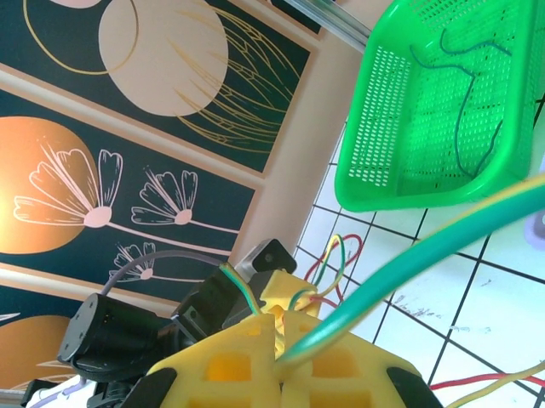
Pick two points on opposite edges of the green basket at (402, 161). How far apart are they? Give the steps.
Real size: about 24.8 cm
Opposite edges: (352, 105), (535, 105)
Apparent size = 535 - 352 = 183 px
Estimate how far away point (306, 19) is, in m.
0.77
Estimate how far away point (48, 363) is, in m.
0.70
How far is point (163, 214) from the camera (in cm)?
73.1
